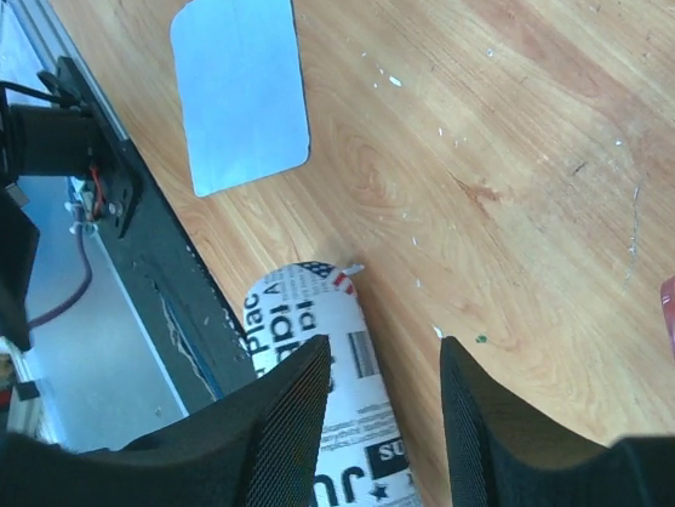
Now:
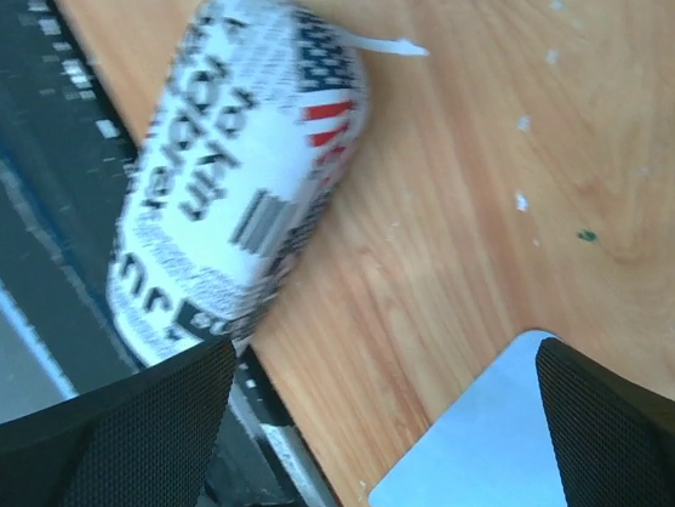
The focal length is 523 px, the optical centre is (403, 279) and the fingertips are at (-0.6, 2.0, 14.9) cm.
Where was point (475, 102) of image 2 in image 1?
[393, 282]
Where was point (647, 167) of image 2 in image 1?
[488, 279]
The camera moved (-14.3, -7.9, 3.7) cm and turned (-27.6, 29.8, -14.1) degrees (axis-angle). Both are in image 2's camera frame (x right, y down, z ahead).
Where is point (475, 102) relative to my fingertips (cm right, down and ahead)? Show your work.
Same point in image 1: (393, 282)
Lens distortion: small
With the camera's turn undone = (393, 282) rotated by (27.6, -29.8, 14.1) degrees = (101, -66)
Shift in x = 101 − 475 = -374 px
Pixels from centre = 101 − 403 = -302 px
Depth = (focal length × move right − pixels from centre × move ahead) ÷ shift = (523 × (-14.3) − (-302) × 3.7) ÷ (-374) = (-7478.9 − (-1117.4)) ÷ (-374) = -6361.5 ÷ (-374) = 17.0 cm
Right of the camera = (x − centre x) × depth ÷ focal length = (475 − 403) × 17.0 ÷ 523 = 2.3 cm
Down from the camera = (y − centre y) × depth ÷ focal length = (102 − 279) × 17.0 ÷ 523 = -5.8 cm
From the fingertips = (right, down, depth) − fingertips = (2.3, -5.8, 17.0) − (-0.6, 2.0, 14.9) = (2.9, -7.8, 2.1) cm
Would the fingertips close on that exact spot? no
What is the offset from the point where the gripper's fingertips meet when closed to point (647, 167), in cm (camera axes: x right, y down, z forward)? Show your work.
Same point in image 1: (488, 279)
Lens distortion: small
With the camera's turn undone = (488, 279) rotated by (27.6, -29.8, 14.1) degrees = (230, -19)
Shift in x = 230 − 647 = -417 px
Pixels from centre = 230 − 403 = -173 px
Depth = (focal length × move right − pixels from centre × move ahead) ÷ shift = (523 × (-14.3) − (-173) × 3.7) ÷ (-417) = (-7478.9 − (-640.1)) ÷ (-417) = -6838.8 ÷ (-417) = 16.4 cm
Right of the camera = (x − centre x) × depth ÷ focal length = (647 − 403) × 16.4 ÷ 523 = 7.7 cm
Down from the camera = (y − centre y) × depth ÷ focal length = (167 − 279) × 16.4 ÷ 523 = -3.5 cm
From the fingertips = (right, down, depth) − fingertips = (7.7, -3.5, 16.4) − (-0.6, 2.0, 14.9) = (8.3, -5.5, 1.5) cm
Would the fingertips close on that exact spot? no
